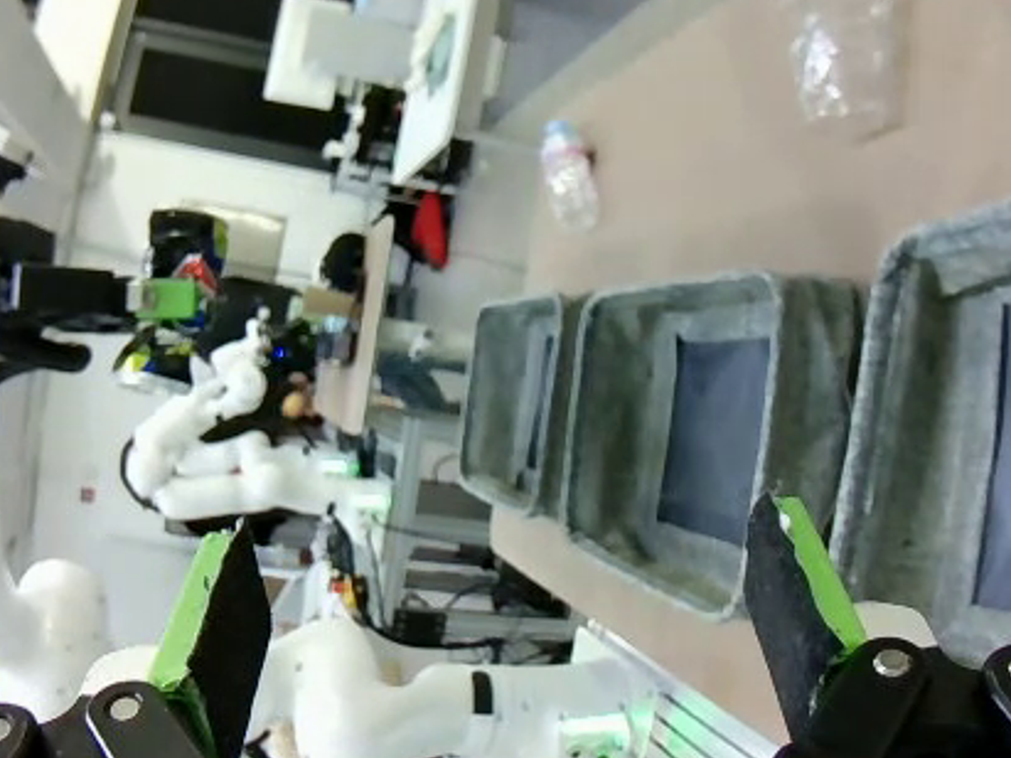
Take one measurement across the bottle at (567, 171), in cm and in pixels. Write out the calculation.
Real size ≈ 13.4 cm
Endpoints: (557, 120), (579, 229)
Size in the image = sqrt((579 - 557)^2 + (229 - 120)^2) = 111 px
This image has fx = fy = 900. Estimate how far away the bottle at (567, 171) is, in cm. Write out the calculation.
Depth = focal length * real size / size in the image = 900 * 13.4 / 111 = 108.6 cm
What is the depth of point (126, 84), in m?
5.584
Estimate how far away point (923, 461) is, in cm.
43.6
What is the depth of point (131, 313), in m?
0.490
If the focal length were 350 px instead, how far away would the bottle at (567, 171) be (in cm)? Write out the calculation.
Depth = focal length * real size / size in the image = 350 * 13.4 / 111 = 42.3 cm
